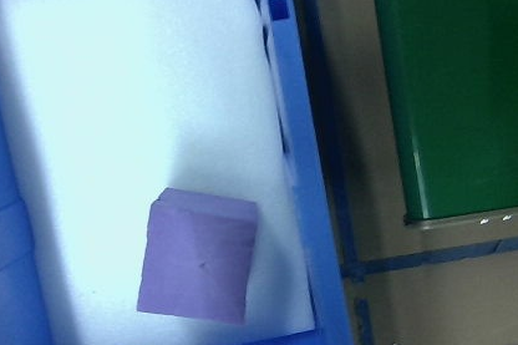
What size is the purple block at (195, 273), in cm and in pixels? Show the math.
Actual span: about 7.4 cm
Edge pixels: (189, 317), (207, 194)
Apparent span = sqrt((207 - 189)^2 + (317 - 194)^2) = 124 px
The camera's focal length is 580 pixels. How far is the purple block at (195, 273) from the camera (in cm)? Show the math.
Depth = focal length * actual span / apparent span = 580 * 7.4 / 124 = 34.6 cm
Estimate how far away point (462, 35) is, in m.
0.322
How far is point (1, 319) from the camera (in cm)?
31.8
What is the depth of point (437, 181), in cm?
33.0
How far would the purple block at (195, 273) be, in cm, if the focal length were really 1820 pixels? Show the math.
Depth = focal length * actual span / apparent span = 1820 * 7.4 / 124 = 108.6 cm
